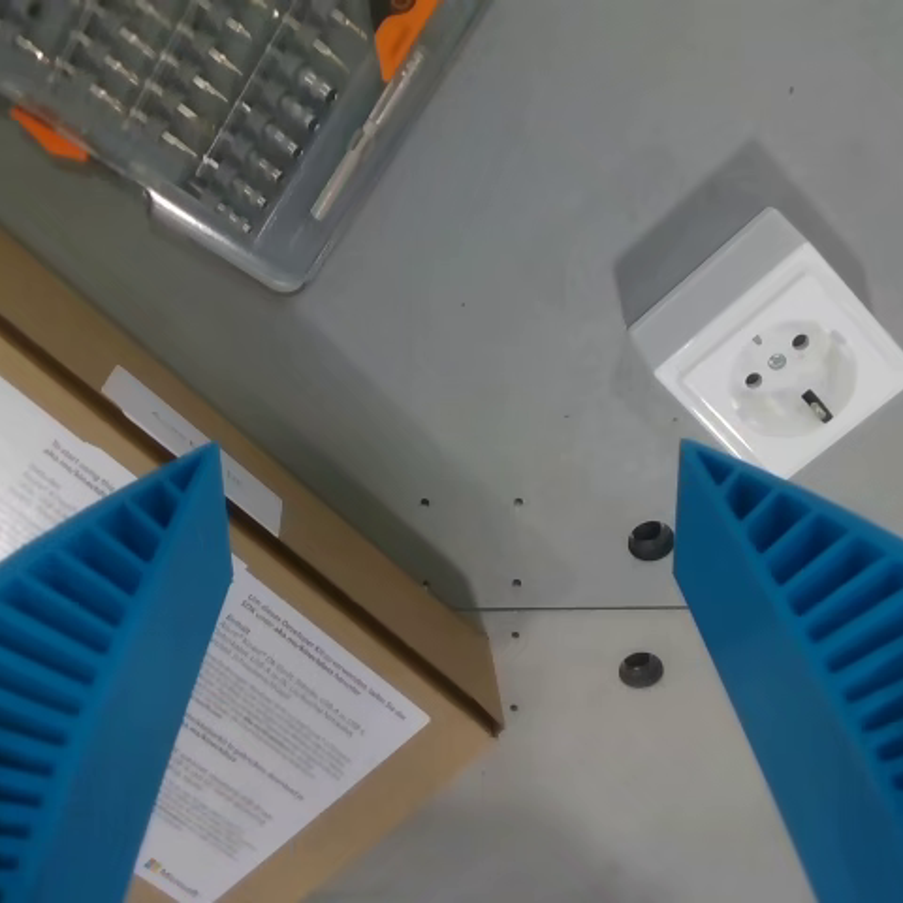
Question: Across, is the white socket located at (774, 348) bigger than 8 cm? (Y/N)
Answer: N

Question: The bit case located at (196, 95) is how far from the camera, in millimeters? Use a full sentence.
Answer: The bit case located at (196, 95) sits 356 mm from the camera.

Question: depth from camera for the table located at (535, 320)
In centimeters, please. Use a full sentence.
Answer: The distance between the lens and the table located at (535, 320) is 40.6 cm.

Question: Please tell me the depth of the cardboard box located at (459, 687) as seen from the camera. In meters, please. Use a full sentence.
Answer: Seen from the camera, the cardboard box located at (459, 687) lies at a depth of 0.407 m.

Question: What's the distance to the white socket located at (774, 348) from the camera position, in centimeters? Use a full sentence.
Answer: Relative to the camera, the white socket located at (774, 348) sits at a depth of 37.1 cm.

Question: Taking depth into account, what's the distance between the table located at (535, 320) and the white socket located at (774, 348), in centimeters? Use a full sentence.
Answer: The distance separating the table located at (535, 320) and the white socket located at (774, 348) is roughly 8.4 cm.

